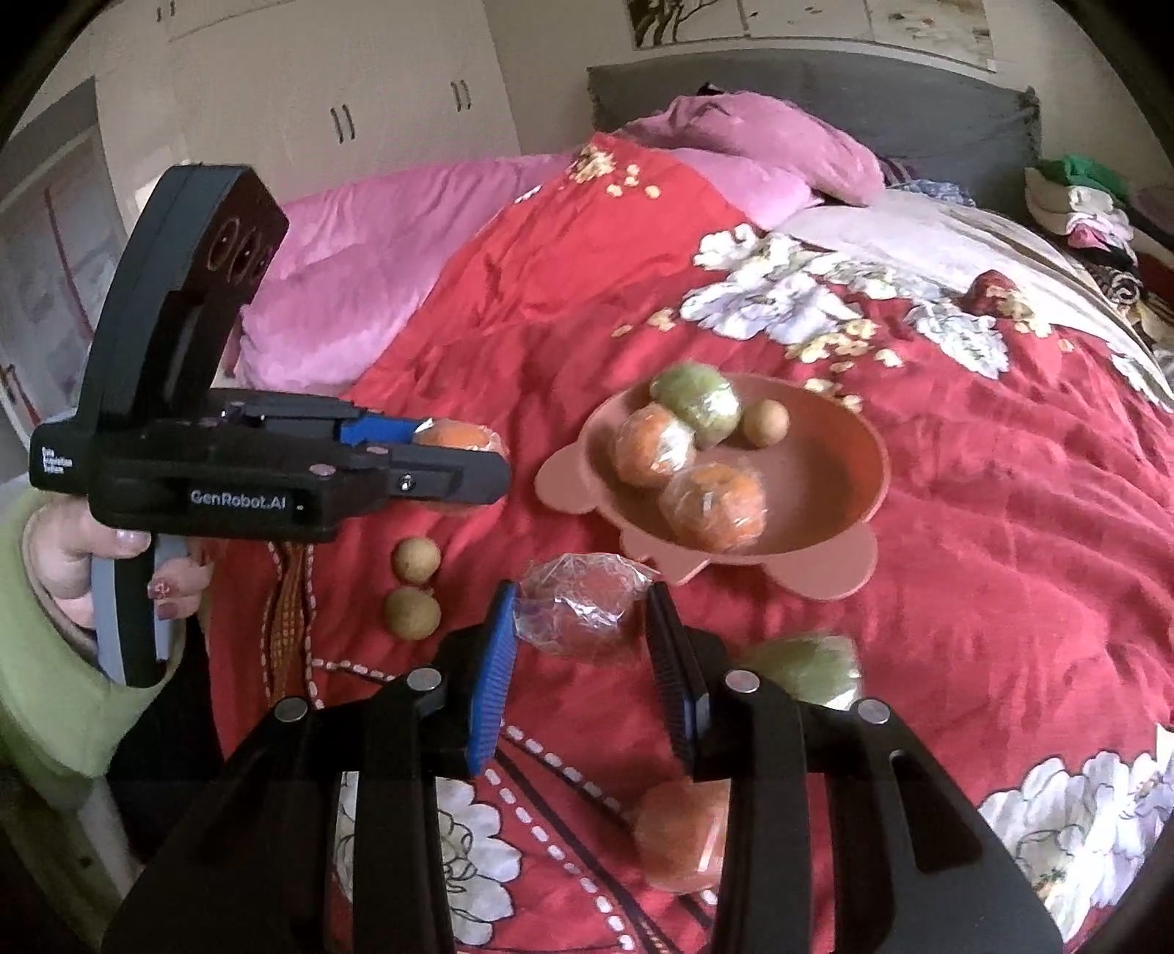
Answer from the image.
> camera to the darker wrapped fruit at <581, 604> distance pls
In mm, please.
around 107 millimetres
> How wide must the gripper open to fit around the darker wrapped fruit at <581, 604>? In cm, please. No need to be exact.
around 3 centimetres
